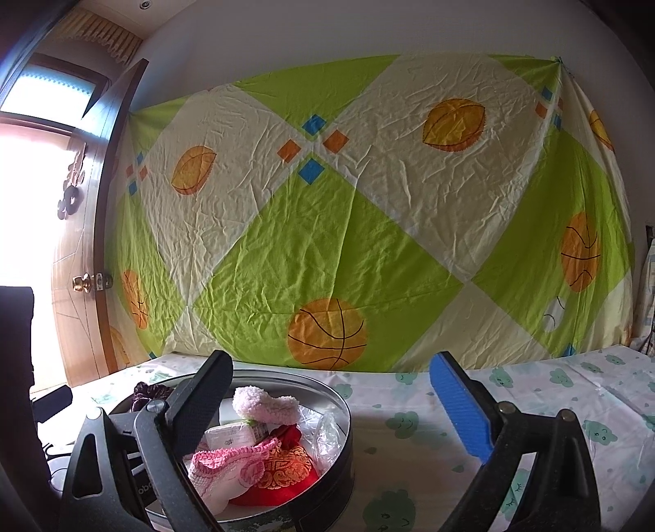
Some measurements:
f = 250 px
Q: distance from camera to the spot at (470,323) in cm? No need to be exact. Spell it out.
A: Forty centimetres.
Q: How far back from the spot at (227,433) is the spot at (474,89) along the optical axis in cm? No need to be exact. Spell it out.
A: Fourteen centimetres.
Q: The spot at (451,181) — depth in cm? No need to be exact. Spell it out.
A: Thirty-seven centimetres.
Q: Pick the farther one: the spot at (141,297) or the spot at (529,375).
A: The spot at (141,297).
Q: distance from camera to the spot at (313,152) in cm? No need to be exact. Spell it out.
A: Forty-one centimetres.
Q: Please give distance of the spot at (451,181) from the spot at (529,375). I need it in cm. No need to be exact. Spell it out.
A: Thirty-seven centimetres.
